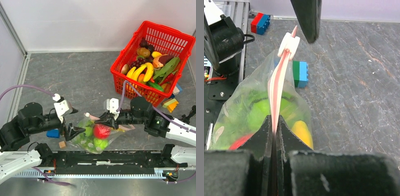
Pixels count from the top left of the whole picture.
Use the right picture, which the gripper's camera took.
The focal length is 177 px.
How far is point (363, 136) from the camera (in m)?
0.42
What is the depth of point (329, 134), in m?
0.41
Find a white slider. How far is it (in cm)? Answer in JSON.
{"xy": [288, 43], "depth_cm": 11.0}
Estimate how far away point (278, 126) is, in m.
0.12
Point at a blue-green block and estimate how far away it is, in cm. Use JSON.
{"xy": [302, 73], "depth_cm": 46.0}
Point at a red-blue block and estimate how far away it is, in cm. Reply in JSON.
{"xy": [261, 23], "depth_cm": 54.5}
